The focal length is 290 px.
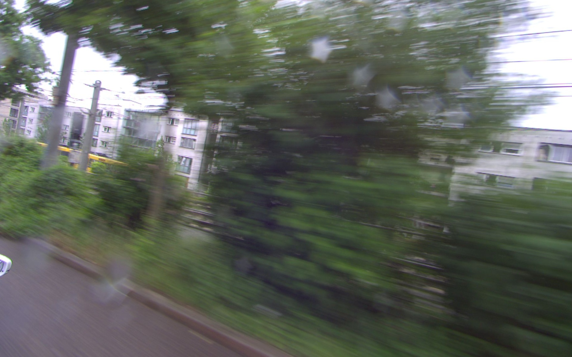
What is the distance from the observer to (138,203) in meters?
5.58

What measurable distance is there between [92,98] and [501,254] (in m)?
22.4

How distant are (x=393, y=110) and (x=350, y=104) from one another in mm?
344

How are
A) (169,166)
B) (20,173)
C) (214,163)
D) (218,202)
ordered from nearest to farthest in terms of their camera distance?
1. (214,163)
2. (218,202)
3. (169,166)
4. (20,173)

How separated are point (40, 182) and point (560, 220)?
8.29 metres

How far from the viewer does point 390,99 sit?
7.38 ft

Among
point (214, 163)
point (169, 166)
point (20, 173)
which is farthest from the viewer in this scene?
point (20, 173)

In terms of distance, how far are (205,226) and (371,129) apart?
8250mm

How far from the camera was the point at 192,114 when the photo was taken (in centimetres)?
348

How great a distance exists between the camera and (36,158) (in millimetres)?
8925

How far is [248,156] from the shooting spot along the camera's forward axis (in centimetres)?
386

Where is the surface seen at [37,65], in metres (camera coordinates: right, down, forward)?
(-8.82, -4.12, 10.40)

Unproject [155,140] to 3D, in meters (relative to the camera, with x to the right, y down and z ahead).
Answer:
(-20.35, -6.84, 45.57)

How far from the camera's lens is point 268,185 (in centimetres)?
328

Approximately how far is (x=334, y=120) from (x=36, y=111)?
9263cm

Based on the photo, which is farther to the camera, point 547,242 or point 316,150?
point 316,150

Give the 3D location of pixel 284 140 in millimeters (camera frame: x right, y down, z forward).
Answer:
(-28, -464, 3088)

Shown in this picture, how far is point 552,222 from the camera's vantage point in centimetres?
212

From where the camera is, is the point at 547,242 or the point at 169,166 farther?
the point at 169,166

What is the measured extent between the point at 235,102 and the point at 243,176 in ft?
2.49

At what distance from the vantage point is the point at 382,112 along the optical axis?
2292 millimetres

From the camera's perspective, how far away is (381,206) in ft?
7.80

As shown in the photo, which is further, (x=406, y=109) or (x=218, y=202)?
(x=218, y=202)
